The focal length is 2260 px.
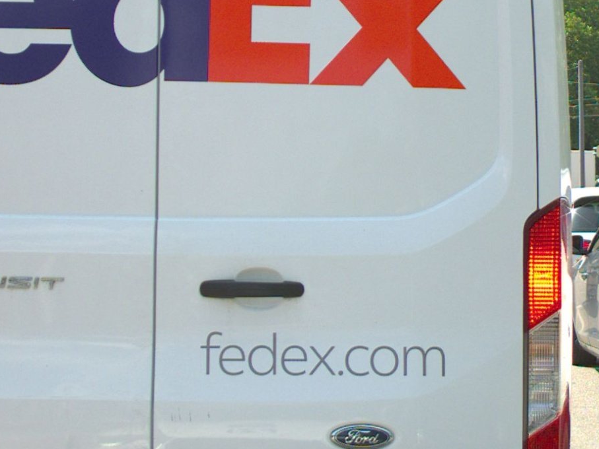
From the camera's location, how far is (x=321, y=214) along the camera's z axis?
17.1ft

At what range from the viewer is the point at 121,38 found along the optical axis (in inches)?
203

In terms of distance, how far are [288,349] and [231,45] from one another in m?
0.71

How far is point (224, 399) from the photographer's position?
5159 millimetres

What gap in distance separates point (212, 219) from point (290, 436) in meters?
0.52

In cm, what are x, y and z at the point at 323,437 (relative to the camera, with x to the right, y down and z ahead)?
(6, 48, 510)

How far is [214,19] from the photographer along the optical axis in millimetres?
5189

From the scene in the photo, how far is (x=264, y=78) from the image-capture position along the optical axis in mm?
5194

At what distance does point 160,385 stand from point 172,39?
2.59 feet

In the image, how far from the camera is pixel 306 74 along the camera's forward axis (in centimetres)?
522

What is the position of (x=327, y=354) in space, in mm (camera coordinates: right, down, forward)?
(65, 292, 5134)

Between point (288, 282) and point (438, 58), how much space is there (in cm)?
62

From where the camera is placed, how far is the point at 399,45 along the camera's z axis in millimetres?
5208

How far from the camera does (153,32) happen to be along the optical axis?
5.25 m

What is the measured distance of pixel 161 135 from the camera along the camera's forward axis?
17.0ft

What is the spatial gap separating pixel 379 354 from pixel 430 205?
361mm

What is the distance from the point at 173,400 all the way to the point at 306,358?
319mm

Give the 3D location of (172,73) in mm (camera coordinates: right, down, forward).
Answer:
(-294, -344, 5204)
